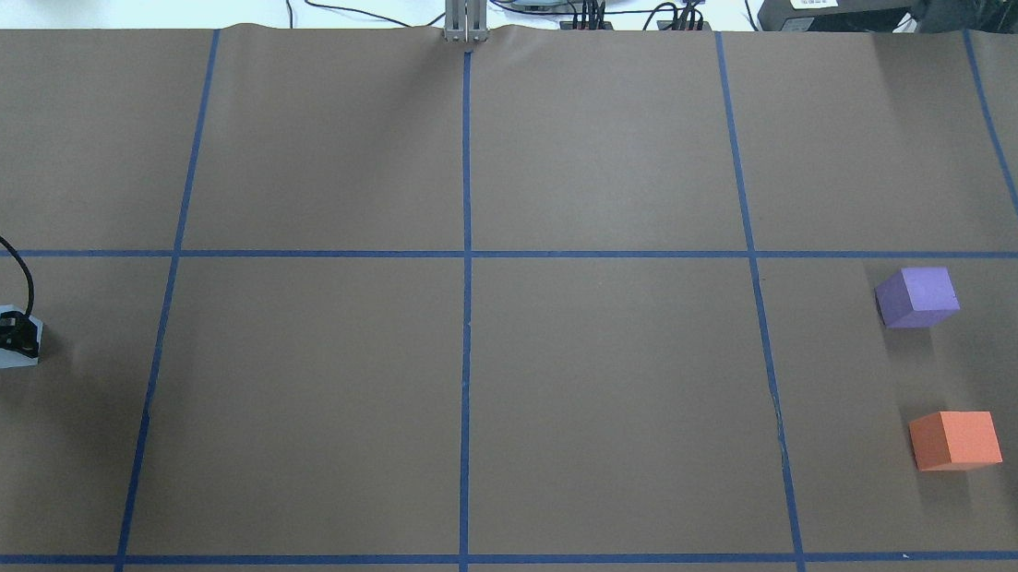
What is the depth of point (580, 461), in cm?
79.8
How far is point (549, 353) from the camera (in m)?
0.852
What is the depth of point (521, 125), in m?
0.982
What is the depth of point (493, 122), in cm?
98.4
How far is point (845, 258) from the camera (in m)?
0.901
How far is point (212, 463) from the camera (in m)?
0.794
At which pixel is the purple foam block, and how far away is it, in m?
(910, 298), 0.827 m
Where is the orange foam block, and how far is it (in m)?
(943, 440), 0.760 m
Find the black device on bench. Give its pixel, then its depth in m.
(884, 16), 1.133 m
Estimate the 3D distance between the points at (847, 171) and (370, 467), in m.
0.814
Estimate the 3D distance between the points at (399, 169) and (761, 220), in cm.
53.6
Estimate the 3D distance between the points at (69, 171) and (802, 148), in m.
1.092
